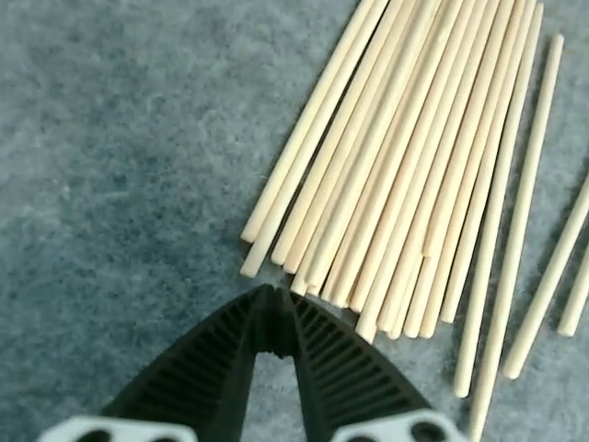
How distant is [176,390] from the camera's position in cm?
8.6

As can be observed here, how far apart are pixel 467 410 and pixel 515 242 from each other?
7.6 cm

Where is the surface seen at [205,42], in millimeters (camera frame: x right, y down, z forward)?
(-44, -82, 191)

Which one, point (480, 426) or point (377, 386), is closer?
point (377, 386)

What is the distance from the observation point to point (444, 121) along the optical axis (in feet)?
0.643

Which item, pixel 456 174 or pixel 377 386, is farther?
pixel 456 174

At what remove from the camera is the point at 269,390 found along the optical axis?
15.2 cm

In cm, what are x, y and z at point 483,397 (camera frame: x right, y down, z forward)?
(7.2, 7.0, 16.5)

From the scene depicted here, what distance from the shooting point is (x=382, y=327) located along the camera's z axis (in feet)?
0.528

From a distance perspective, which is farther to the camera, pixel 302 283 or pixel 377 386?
pixel 302 283

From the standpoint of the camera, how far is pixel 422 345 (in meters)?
0.170

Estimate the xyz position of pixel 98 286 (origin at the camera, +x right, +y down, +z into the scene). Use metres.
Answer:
(-0.074, 0.024, 0.152)

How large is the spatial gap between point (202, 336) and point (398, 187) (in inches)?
4.25

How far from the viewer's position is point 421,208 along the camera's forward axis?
178 mm

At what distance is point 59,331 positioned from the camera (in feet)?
0.475

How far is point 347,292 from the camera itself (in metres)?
0.161

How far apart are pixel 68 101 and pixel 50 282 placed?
7.4 centimetres

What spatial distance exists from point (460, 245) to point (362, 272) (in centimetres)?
4.9

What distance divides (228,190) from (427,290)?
0.092m

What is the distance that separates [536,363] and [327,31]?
0.180 metres

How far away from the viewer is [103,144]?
16.8 centimetres
